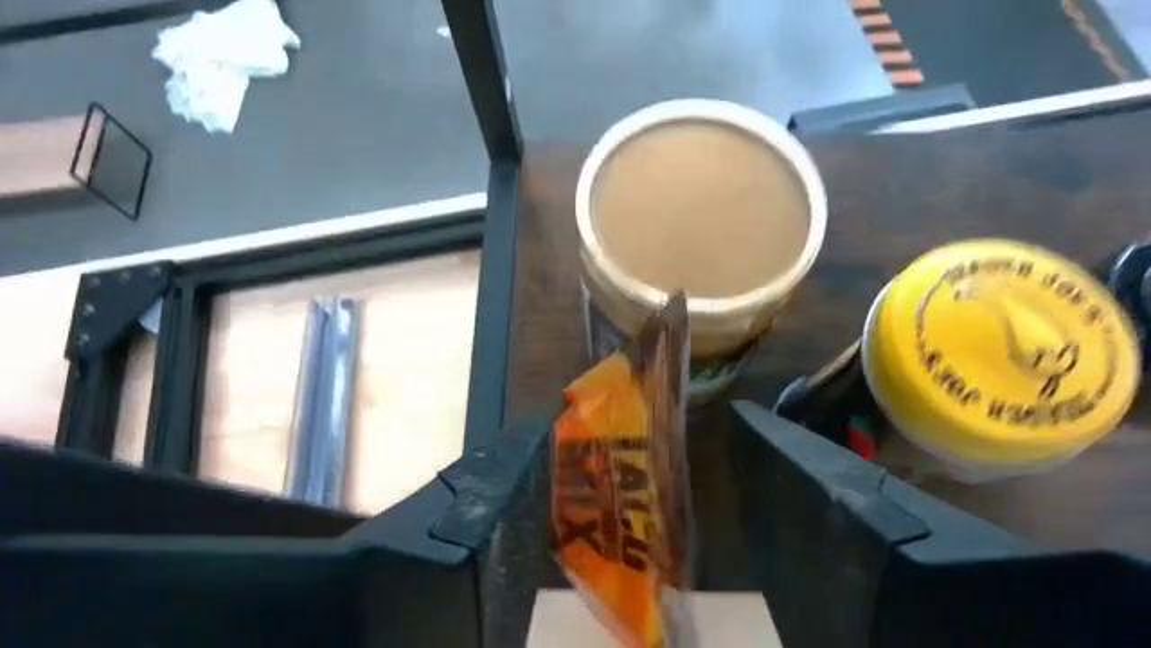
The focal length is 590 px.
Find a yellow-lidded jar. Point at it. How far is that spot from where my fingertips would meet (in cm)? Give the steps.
Where the fingertips would meet: at (633, 431), depth ≈ 11.0 cm
Yellow-lidded jar: at (1000, 360), depth ≈ 11.9 cm
Forward = object depth - fingertip depth = 11.9 - 11.0 = 0.9 cm
Right of the fingertips ≈ 7.7 cm
Down from the fingertips ≈ -1.3 cm
Straight-line distance = sqrt(forward^2 + right^2 + down^2) = sqrt(0.9^2 + 7.7^2 + (-1.3)^2) = 7.9 cm
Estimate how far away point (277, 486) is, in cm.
33.8
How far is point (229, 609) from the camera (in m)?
0.04
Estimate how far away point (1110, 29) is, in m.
1.46
